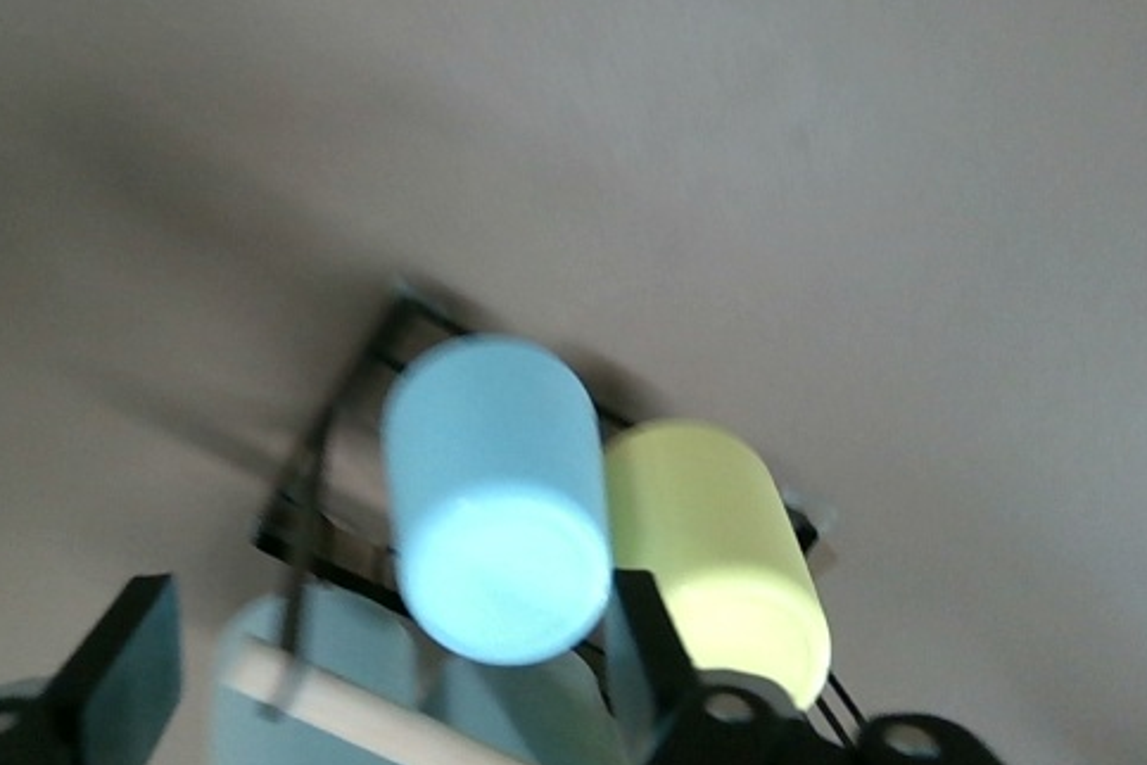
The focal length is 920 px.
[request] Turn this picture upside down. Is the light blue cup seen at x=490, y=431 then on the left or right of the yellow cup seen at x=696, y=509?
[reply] Right
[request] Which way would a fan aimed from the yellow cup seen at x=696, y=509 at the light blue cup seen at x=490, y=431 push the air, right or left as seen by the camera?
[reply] Left
